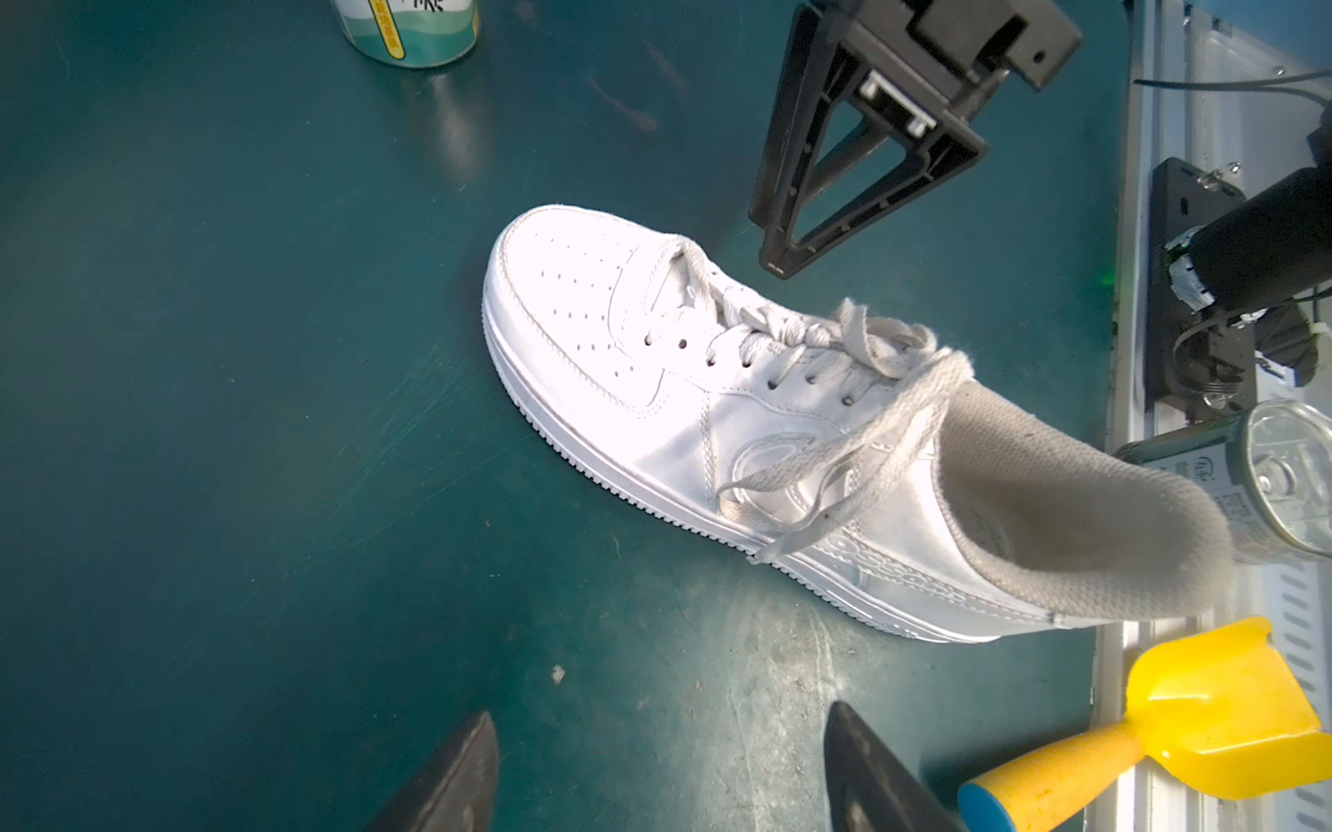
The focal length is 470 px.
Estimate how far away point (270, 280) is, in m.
0.22
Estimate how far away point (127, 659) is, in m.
0.18
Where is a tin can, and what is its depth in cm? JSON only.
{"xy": [409, 32], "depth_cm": 25.0}
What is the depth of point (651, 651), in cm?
20.9
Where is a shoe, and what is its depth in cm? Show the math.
Position in the image: (807, 437)
Endpoints: (488, 266), (1169, 616)
Span in the image = √((1169 − 488)² + (616 − 266)²) = 766 px
Real span ≈ 25.9 cm
Distance = focal length × real span ÷ span in the image = 470 × 25.9 ÷ 766 = 15.9 cm
